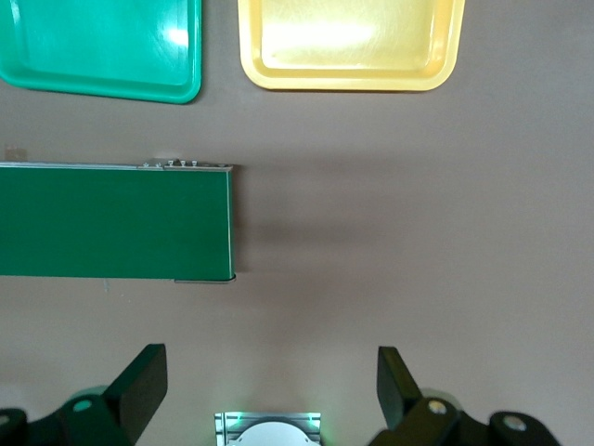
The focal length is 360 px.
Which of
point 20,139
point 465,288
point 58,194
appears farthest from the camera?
point 465,288

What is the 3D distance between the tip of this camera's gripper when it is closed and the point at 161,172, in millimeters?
338

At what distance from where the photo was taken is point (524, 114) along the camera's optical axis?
48.6cm

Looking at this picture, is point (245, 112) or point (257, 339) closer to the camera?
point (245, 112)

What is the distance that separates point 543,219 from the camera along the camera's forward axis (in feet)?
1.77

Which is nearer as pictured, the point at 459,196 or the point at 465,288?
the point at 459,196

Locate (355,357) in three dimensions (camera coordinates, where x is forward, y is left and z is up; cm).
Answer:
(62.3, -9.7, -23.0)

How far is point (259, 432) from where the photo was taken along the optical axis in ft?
2.12

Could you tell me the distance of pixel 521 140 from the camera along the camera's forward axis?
498 mm

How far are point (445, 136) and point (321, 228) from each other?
21.7cm

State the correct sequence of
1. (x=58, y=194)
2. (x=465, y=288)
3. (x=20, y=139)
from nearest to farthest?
(x=58, y=194), (x=20, y=139), (x=465, y=288)

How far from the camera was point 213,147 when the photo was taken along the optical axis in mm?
496

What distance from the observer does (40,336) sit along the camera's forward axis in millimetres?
601

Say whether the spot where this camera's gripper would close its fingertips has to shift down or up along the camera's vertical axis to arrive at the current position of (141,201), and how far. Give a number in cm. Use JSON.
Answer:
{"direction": "up", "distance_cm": 8.9}

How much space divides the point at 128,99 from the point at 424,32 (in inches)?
15.46

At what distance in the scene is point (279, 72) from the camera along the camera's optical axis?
1.487ft

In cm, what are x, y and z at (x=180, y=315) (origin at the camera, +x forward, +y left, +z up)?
(58.9, 19.6, -15.0)

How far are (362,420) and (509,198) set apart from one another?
1.556ft

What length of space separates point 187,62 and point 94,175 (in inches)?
7.19

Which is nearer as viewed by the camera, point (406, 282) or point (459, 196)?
point (459, 196)

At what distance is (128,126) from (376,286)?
433 millimetres

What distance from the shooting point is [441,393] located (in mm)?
653

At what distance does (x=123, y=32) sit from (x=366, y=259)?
45.1 cm

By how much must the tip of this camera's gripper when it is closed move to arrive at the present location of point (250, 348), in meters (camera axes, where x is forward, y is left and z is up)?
(0.450, 0.073, -0.153)

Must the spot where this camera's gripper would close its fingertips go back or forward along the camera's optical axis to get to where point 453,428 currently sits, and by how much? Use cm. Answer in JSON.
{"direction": "back", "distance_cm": 6.7}

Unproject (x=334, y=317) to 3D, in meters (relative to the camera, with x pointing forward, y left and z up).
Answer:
(0.593, -0.058, -0.153)

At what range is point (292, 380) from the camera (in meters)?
0.64
